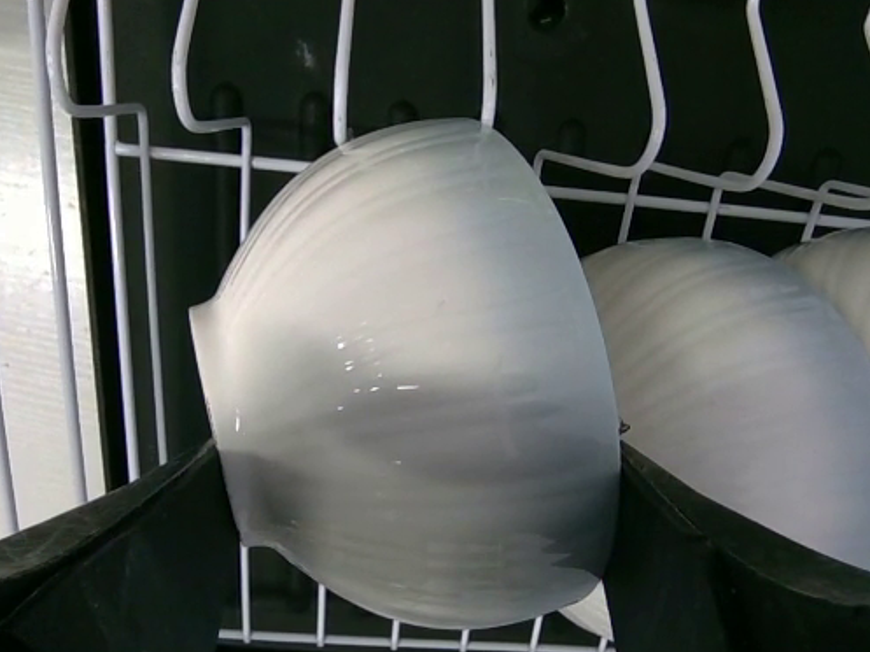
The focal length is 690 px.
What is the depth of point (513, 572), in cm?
12.1
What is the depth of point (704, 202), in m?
0.239
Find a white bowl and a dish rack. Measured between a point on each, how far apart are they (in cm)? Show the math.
White bowl: at (403, 365), depth ≈ 11.2 cm
Dish rack: at (645, 181), depth ≈ 24.2 cm
Gap across the image ≈ 10.1 cm
Depth gap = 24.2 - 11.2 = 13.0 cm
Straight-line distance = √(gap across the image² + depth gap²) = √(10.1² + 13.0²) = 16.5 cm
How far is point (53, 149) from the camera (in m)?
0.254
